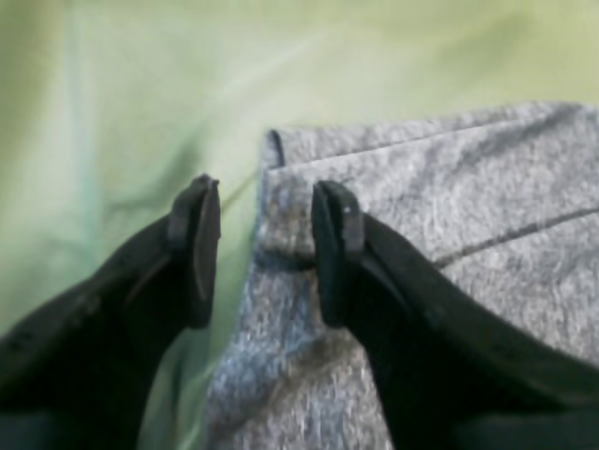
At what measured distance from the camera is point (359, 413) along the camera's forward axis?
12.9cm

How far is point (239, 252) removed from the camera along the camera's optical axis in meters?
0.14

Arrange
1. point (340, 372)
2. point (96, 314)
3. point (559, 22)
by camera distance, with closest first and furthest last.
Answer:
1. point (96, 314)
2. point (340, 372)
3. point (559, 22)

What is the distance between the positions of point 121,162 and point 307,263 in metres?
0.09

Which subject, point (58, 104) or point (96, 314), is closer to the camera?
point (96, 314)

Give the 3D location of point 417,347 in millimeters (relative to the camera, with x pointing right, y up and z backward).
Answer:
(23, -24, -68)

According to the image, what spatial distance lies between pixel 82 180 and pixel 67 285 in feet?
0.15

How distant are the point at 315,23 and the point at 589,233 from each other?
0.537 feet

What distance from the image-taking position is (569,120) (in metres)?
0.18

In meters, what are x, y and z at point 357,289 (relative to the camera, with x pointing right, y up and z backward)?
(0.014, -0.016, -0.086)

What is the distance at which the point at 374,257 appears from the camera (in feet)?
0.26

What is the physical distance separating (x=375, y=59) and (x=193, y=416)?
17.9 cm

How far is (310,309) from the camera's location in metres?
0.13

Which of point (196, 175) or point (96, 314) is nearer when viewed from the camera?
point (96, 314)

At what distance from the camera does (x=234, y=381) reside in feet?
0.41

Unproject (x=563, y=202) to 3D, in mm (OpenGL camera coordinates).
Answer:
(124, 11, -171)

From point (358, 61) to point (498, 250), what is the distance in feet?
0.36

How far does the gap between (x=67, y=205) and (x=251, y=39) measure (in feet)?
0.38

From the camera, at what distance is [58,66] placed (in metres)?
0.15

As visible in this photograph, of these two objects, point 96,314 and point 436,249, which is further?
point 436,249

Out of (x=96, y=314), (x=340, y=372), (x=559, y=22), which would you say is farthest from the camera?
(x=559, y=22)

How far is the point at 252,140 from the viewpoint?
15.6cm

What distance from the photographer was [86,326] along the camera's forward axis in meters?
0.06
